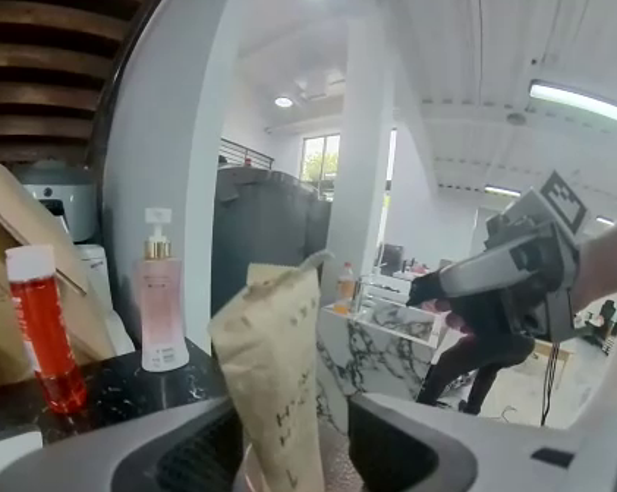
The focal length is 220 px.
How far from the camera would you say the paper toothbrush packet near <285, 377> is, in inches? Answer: 2.8
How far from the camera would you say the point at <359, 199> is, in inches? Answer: 49.8
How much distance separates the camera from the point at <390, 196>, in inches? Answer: 219.2
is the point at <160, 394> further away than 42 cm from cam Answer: no
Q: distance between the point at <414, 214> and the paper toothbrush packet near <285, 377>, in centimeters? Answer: 587.6
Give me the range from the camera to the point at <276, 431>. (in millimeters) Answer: 66
